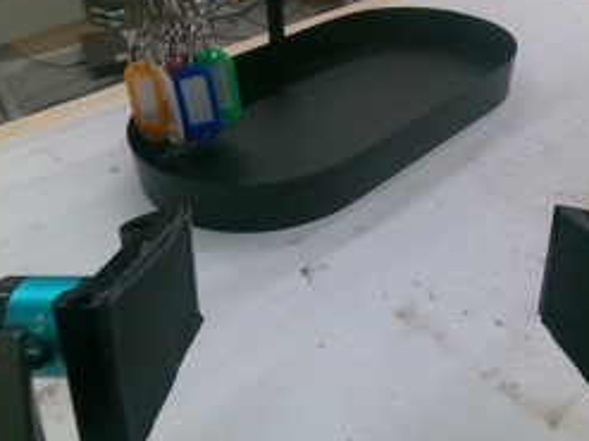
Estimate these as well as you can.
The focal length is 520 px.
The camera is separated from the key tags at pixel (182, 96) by 296 millimetres.
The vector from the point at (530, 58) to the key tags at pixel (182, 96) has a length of 293 millimetres.
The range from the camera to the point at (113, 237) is 279 millimetres.
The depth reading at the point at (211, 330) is 222 millimetres.
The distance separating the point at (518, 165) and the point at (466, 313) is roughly 125 millimetres.
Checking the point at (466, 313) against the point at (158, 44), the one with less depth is the point at (466, 313).
